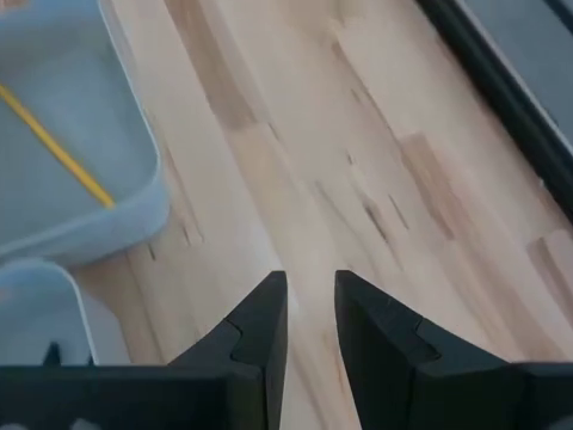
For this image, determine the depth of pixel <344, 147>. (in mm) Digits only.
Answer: 319
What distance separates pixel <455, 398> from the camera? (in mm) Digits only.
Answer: 52
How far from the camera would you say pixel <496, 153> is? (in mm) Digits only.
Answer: 331
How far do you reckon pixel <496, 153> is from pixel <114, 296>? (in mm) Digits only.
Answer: 322
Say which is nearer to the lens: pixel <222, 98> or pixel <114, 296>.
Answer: pixel <114, 296>
